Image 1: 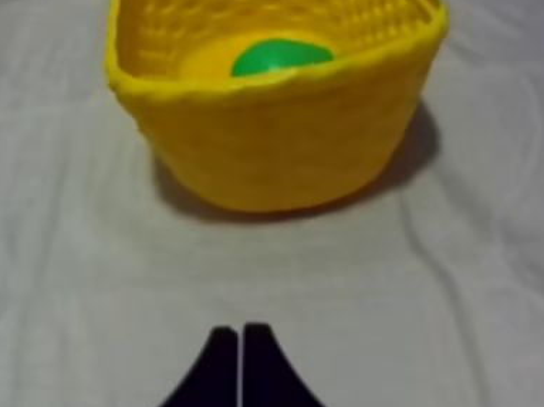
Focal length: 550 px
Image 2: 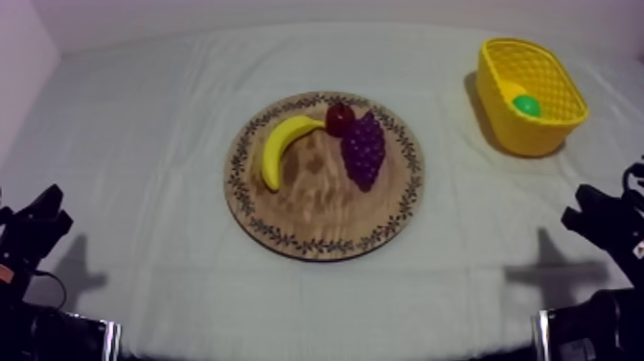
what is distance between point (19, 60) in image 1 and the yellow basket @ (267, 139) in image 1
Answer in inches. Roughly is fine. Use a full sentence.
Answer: The distance separating point (19, 60) in image 1 and the yellow basket @ (267, 139) in image 1 is roughly 13 inches.
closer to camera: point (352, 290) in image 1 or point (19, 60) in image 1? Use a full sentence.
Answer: Between point (352, 290) in image 1 and point (19, 60) in image 1, the one closer to the camera is point (352, 290) in image 1.
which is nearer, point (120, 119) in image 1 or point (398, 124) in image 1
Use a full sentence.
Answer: Comparing point (120, 119) in image 1 with point (398, 124) in image 1, the nearer to the camera is point (398, 124) in image 1.
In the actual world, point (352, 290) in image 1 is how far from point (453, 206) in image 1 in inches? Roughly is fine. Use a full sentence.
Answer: The estimated distance from point (453, 206) in image 1 to point (352, 290) in image 1 is 3 inches.
